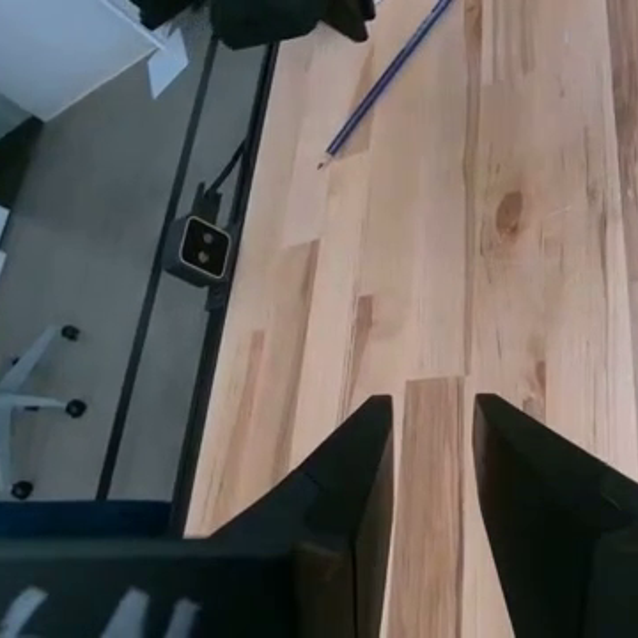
- Distance the end effector must still advance to come level with the dark purple pencil, in centimeters? Leave out the unit.
= 41.9
- Determine, in the wrist camera frame, whether the TCP must shift up or down to point straight at the dark purple pencil.
= up
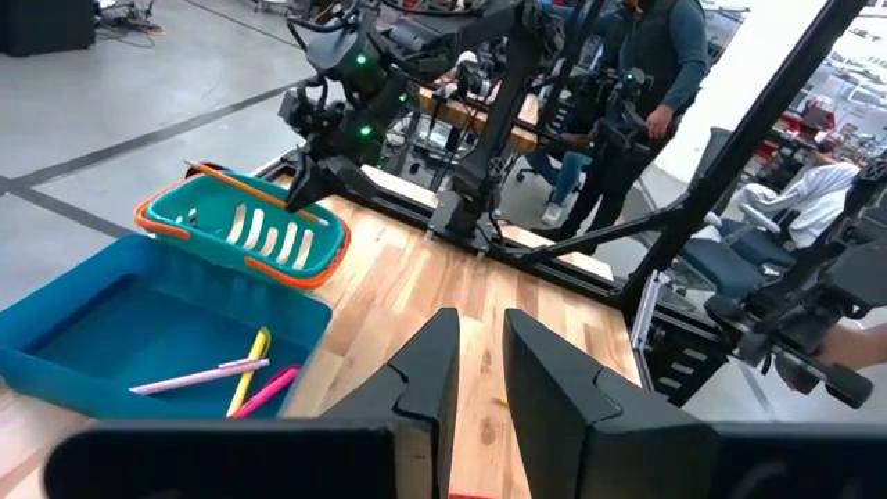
- Distance the end effector must still advance to come level with the smooth pale pink pencil seen at x=241, y=366, in centimeters? Leave out the unit.
= 30.8
- Determine, in the wrist camera frame, whether the TCP must shift up or down to point straight at the smooth pale pink pencil seen at x=241, y=366.
= down
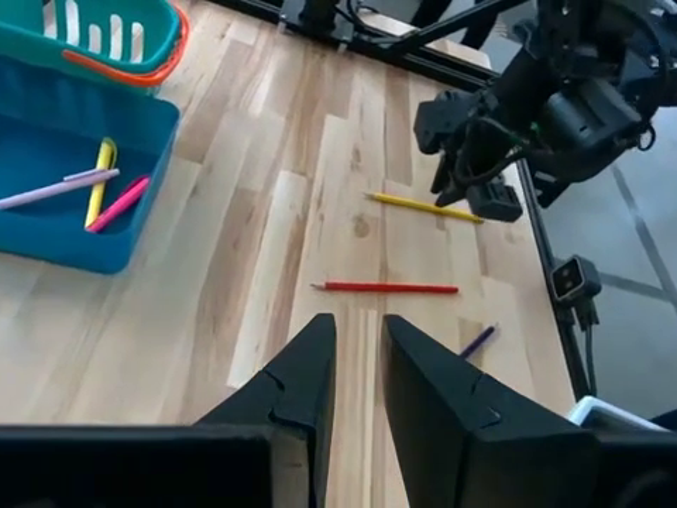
- Distance the end effector must still advance to come level with the dark blue pencil seen at x=484, y=336, in centimeters? Leave out the unit.
= 34.2
